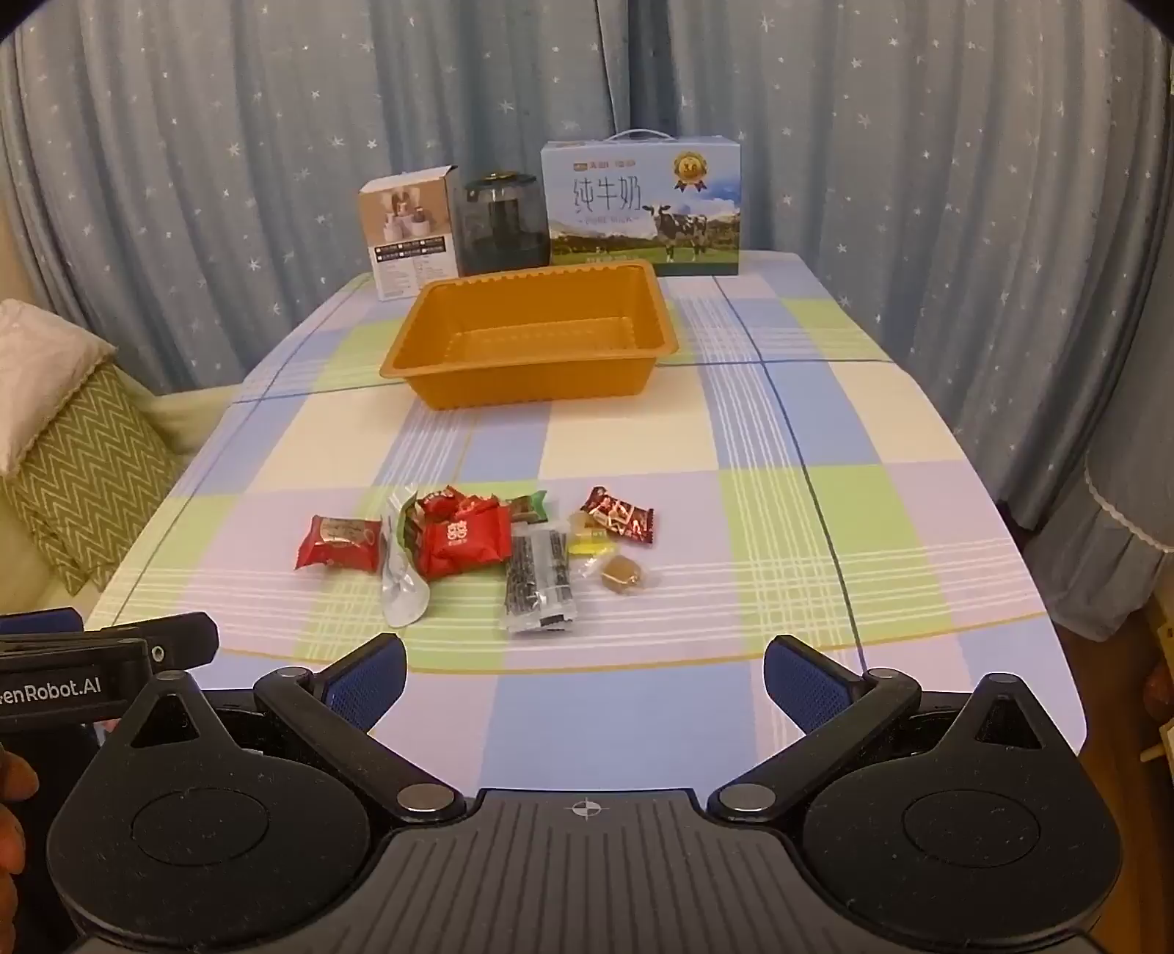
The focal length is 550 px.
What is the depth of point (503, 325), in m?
0.629
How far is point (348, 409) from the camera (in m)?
0.549
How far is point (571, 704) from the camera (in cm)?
29.9
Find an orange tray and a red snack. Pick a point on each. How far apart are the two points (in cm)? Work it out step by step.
Orange tray: pixel (560, 332), depth ≈ 61.7 cm
Red snack: pixel (609, 511), depth ≈ 38.2 cm
Offset across the image ≈ 21.2 cm
Depth offset = 61.7 − 38.2 = 23.5 cm
Total distance = √(offset across the image² + depth offset²) = √(21.2² + 23.5²) = 31.6 cm
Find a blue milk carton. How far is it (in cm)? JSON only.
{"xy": [662, 200], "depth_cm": 67.4}
